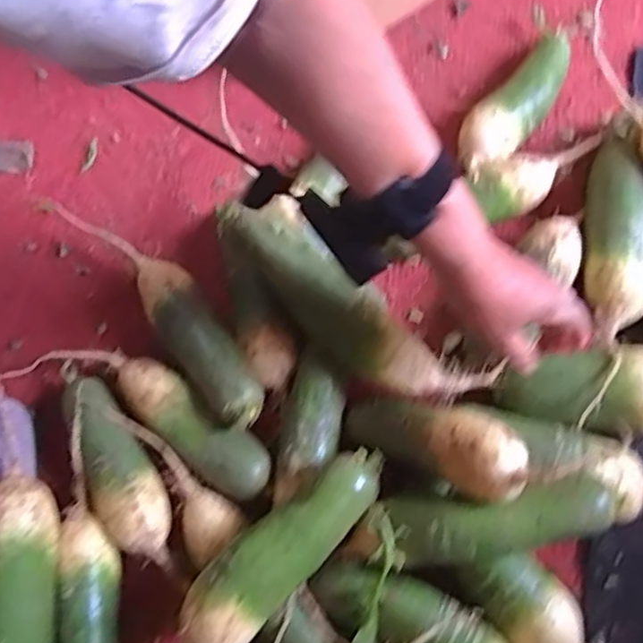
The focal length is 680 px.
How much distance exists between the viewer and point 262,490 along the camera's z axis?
22.14 inches

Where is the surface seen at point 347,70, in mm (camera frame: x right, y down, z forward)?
(14, -131, 354)

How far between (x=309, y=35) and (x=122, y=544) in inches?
16.40

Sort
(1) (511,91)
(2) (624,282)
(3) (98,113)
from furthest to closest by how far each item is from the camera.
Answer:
(3) (98,113) → (1) (511,91) → (2) (624,282)

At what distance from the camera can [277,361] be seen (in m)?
0.592

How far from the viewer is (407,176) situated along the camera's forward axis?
1.286 feet

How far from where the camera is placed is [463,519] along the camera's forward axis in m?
0.481

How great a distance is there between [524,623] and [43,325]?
1.656 ft

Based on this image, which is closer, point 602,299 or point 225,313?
point 602,299

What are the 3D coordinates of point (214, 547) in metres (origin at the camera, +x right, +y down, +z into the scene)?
(-0.084, 0.177, 0.533)

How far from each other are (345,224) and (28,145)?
1.466 feet

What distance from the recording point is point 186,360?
0.595 m

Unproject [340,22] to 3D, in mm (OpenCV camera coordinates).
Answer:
(10, -148, 336)

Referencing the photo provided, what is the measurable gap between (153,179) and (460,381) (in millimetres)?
377

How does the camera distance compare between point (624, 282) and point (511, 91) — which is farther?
point (511, 91)

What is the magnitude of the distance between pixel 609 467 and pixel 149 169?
518mm

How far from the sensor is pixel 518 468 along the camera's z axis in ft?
1.510

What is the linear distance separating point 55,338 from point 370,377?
1.054 ft

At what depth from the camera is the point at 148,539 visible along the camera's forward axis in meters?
0.552

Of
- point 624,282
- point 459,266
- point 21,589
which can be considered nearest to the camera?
point 459,266

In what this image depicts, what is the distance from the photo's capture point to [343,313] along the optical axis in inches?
21.35

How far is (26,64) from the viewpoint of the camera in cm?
75.6
